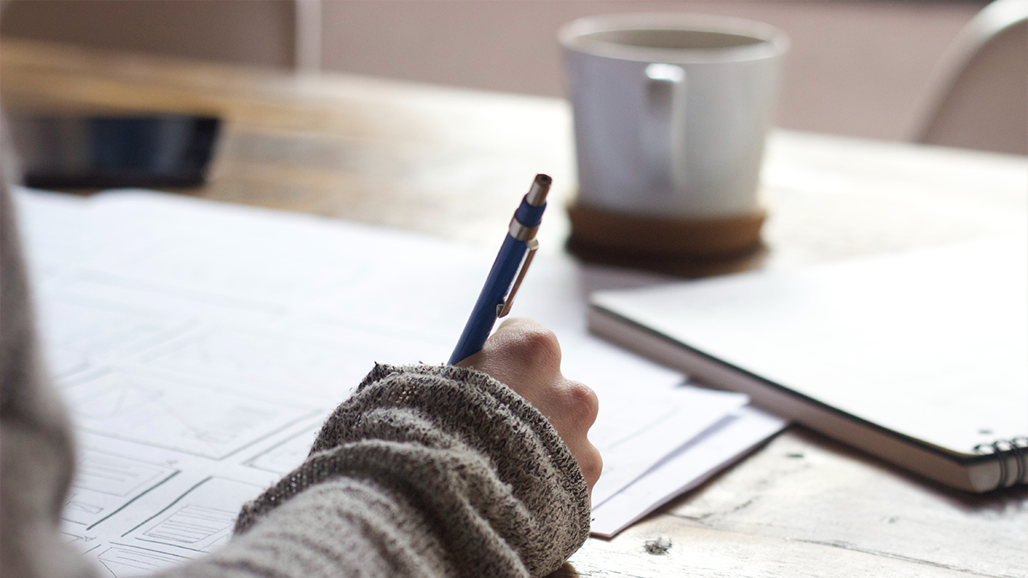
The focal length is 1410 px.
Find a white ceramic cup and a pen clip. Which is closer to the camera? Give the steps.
White ceramic cup: at (670, 111), depth ≈ 66.1 cm
Pen clip: at (517, 281), depth ≈ 45.9 cm
Depths: 45.9 < 66.1
Closer: pen clip
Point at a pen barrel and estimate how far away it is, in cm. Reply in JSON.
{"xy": [489, 300], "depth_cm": 45.6}
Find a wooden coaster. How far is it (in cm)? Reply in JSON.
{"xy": [666, 241], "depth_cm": 71.0}
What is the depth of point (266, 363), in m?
0.57
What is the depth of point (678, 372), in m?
0.57
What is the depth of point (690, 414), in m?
0.52
